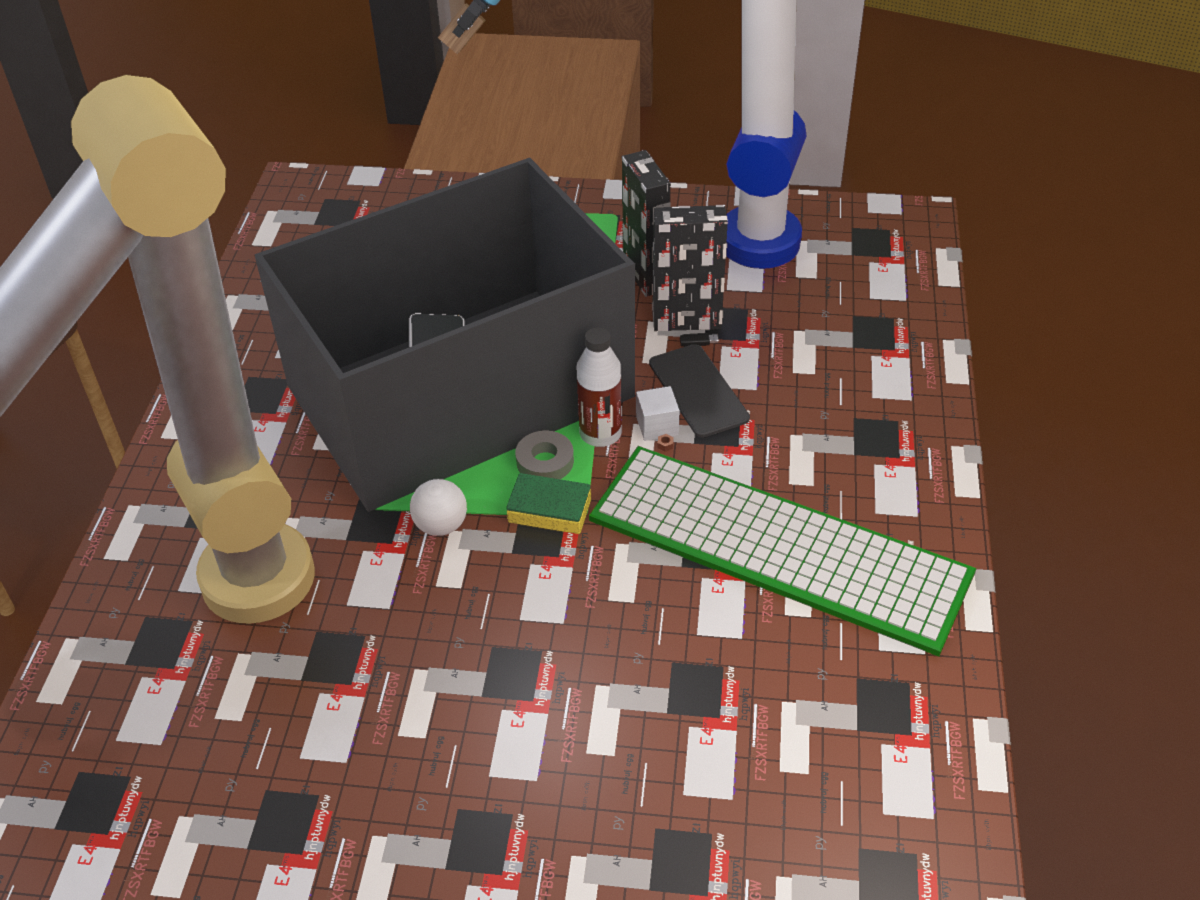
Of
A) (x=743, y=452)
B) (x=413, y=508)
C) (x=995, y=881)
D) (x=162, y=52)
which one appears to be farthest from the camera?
(x=162, y=52)

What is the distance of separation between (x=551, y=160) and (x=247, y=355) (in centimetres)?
127.4

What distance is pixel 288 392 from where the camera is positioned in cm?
181.5

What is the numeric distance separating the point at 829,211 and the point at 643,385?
0.470 meters

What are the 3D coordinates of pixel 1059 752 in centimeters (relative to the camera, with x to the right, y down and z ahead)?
(82.2, 54.1, 245.9)

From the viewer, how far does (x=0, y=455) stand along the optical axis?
302.6cm

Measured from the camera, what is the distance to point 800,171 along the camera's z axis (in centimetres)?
362.3

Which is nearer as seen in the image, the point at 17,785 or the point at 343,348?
the point at 17,785

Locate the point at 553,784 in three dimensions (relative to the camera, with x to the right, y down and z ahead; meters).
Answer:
(-0.048, 0.342, 1.405)

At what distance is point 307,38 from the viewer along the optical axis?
423.9 centimetres

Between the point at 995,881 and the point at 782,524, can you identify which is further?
the point at 782,524

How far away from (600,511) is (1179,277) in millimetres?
2286

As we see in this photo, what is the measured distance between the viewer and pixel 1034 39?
13.599 ft

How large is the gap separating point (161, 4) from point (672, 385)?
3.296 metres

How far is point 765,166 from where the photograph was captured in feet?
6.080

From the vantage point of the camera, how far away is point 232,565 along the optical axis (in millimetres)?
1520

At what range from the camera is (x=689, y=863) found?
4.402ft
